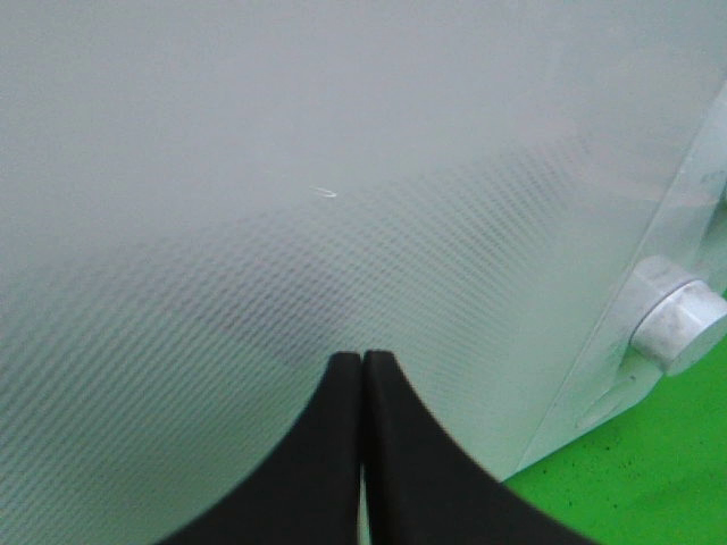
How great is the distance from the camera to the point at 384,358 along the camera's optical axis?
0.113m

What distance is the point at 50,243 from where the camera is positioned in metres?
0.111

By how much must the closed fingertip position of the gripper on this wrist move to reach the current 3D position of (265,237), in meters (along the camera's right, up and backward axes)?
(-0.023, 0.034, -0.016)

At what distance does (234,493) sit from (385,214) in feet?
0.317

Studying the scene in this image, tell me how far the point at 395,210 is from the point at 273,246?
37 millimetres

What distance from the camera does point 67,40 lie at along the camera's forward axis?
0.096 metres

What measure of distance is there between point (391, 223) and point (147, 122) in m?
0.072

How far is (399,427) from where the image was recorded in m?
0.086

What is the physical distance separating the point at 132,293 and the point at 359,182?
0.060 meters

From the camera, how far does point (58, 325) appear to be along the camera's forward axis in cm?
12.0

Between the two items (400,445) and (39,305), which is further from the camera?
(39,305)

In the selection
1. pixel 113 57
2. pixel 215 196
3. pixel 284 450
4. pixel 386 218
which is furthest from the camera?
pixel 386 218

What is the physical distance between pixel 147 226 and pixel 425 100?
0.074m

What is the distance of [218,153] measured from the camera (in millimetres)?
120

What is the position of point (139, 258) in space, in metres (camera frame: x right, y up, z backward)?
(-0.048, -0.002, -0.122)

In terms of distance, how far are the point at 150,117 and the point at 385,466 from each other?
0.077m

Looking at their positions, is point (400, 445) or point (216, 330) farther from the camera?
point (216, 330)

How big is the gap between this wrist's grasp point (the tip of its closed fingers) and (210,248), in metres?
0.048

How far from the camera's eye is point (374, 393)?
0.319 ft

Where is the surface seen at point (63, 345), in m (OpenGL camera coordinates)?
(-0.065, -0.021, -0.123)

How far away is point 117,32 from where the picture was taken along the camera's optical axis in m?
0.100

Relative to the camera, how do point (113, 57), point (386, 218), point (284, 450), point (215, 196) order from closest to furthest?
point (284, 450), point (113, 57), point (215, 196), point (386, 218)

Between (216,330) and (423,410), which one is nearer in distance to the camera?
(423,410)

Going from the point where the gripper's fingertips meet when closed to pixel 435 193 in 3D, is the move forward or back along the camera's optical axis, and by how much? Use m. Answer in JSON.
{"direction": "forward", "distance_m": 0.041}

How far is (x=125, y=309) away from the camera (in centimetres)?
12.7

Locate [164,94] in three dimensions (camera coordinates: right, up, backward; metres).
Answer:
(-0.038, 0.029, -0.108)
